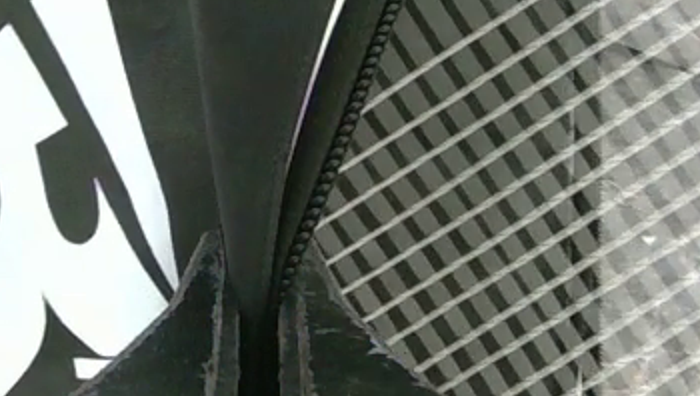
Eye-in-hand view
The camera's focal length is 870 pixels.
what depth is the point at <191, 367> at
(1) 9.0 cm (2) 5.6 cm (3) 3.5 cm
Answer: (1) 9.0 cm
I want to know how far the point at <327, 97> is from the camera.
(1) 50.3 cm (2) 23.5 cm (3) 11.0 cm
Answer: (3) 11.0 cm
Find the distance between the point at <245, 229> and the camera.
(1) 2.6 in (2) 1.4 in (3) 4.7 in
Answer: (3) 4.7 in
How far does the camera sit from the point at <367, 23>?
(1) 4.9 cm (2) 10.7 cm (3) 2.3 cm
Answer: (2) 10.7 cm
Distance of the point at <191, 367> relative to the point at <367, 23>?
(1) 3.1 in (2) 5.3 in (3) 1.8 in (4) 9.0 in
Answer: (3) 1.8 in
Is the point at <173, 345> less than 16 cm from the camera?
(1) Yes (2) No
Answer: (1) Yes
